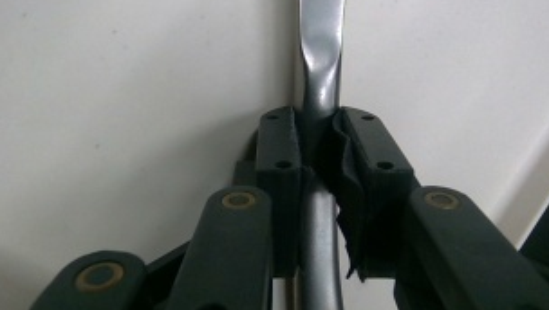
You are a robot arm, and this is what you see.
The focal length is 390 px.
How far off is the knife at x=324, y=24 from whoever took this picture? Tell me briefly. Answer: The knife at x=324, y=24 lies at roughly 3.8 inches from the camera.
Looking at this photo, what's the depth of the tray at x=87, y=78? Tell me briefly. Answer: The estimated depth of the tray at x=87, y=78 from the camera is 3.4 inches.
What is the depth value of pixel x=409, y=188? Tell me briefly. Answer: From where the picture was taken, pixel x=409, y=188 is about 3.0 inches away.
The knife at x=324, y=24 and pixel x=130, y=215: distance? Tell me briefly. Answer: Measured in 3D, the distance from the knife at x=324, y=24 to pixel x=130, y=215 is 2.6 inches.
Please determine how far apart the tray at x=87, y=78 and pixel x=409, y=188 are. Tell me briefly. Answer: Measured point to point, the tray at x=87, y=78 and pixel x=409, y=188 are 2.8 inches apart.
